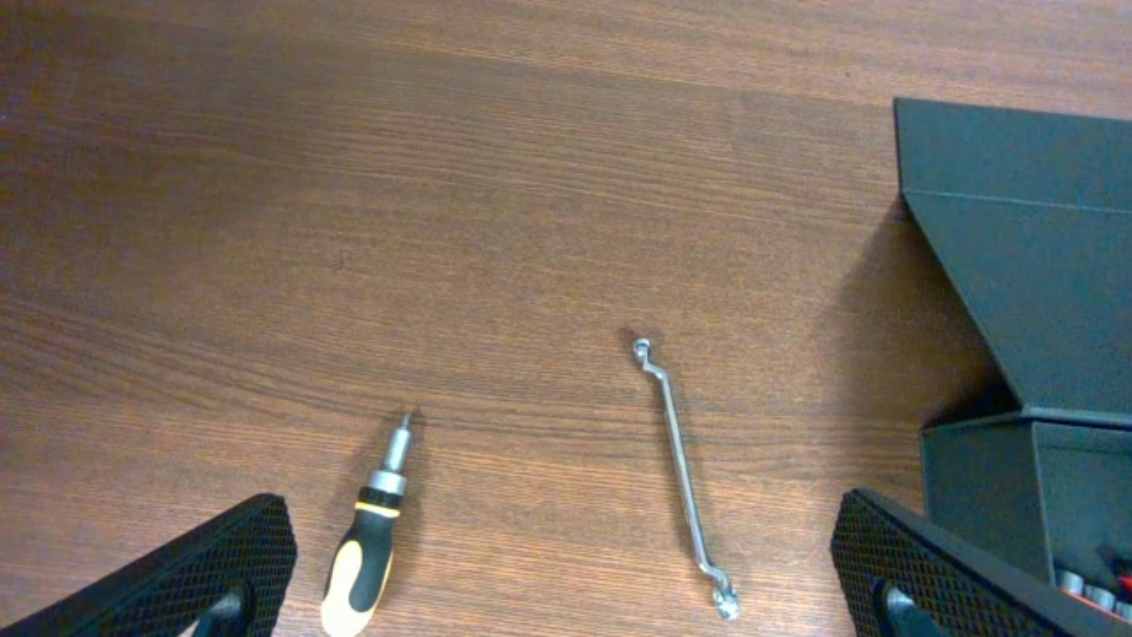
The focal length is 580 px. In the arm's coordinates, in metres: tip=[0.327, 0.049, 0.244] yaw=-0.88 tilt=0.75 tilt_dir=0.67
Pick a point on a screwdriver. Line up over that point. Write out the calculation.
Screwdriver: at (363, 556)
Going straight down, the gripper lands at: (555, 503)
Error right in the picture ≈ -0.100 m
Error up in the picture ≈ -0.029 m
Picture right, in the arm's axes = (cos(yaw), sin(yaw)) = (cos(-0.88), sin(-0.88)) = (0.637, -0.771)
Picture up, in the arm's axes = (-sin(yaw), cos(yaw)) = (0.771, 0.637)
Move = error right × picture right + error up × picture up = -0.100 × (0.637, -0.771) + (-0.029) × (0.771, 0.637) = (-0.086, 0.059) m
Target = tip + move = (0.327, 0.049) + (-0.086, 0.059) = (0.241, 0.108) m
Distance to move = √((-0.086)² + 0.059²) = 0.104 m
Already lined up (within 0.02 m)? 0.104 ≥ 0.02, so no
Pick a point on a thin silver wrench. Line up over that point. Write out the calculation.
Thin silver wrench: at (726, 595)
Going straight down, the gripper lands at: (555, 503)
Error right in the picture ≈ 0.095 m
Error up in the picture ≈ -0.047 m
Picture right, in the arm's axes = (cos(yaw), sin(yaw)) = (cos(-0.88), sin(-0.88)) = (0.637, -0.771)
Picture up, in the arm's axes = (-sin(yaw), cos(yaw)) = (0.771, 0.637)
Move = error right × picture right + error up × picture up = 0.095 × (0.637, -0.771) + (-0.047) × (0.771, 0.637) = (0.024, -0.103) m
Target = tip + move = (0.327, 0.049) + (0.024, -0.103) = (0.351, -0.054) m
Distance to move = √(0.024² + (-0.103)²) = 0.106 m
Already lined up (within 0.02 m)? 0.106 ≥ 0.02, so no
